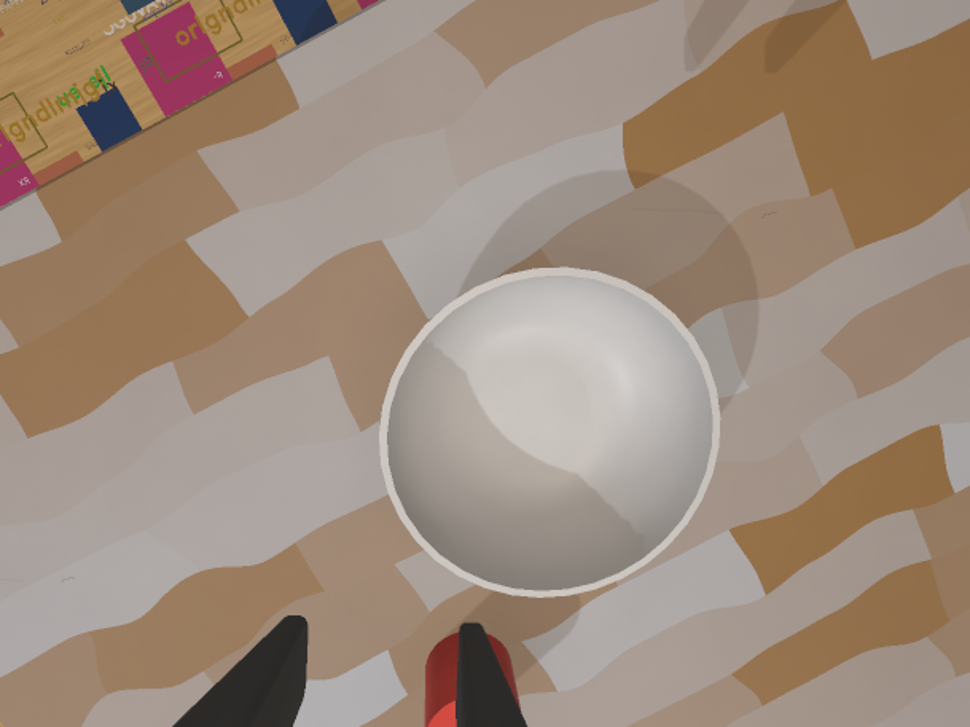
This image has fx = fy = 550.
| the spot at (881, 308) forward offset from fingertips along the gripper's pointing direction | 16 centimeters |
| EE vertical move in image to aim at the bowl seen at (550, 432) | Up |
| fingertip offset to the spot at (634, 278) | Right 9 centimeters / up 8 centimeters / forward 15 centimeters |
